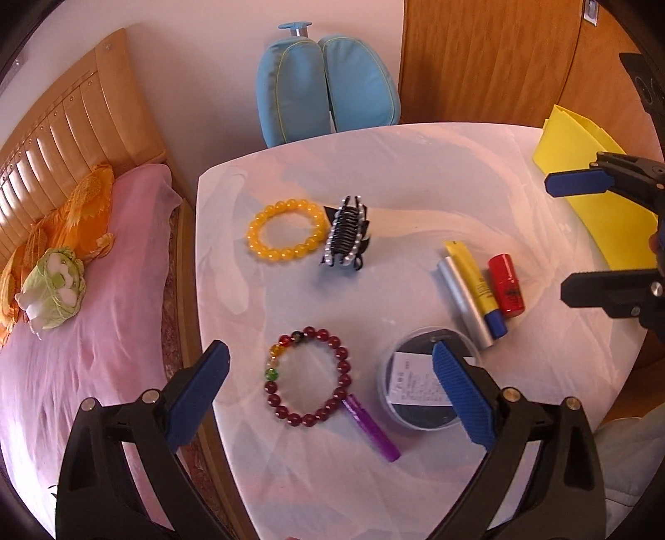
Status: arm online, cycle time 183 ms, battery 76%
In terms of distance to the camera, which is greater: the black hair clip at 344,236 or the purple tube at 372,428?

The black hair clip.

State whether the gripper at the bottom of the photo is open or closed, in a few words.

It is open

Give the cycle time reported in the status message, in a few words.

183 ms

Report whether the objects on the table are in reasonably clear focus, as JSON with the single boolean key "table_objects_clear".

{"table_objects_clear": true}

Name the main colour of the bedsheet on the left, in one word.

Pink

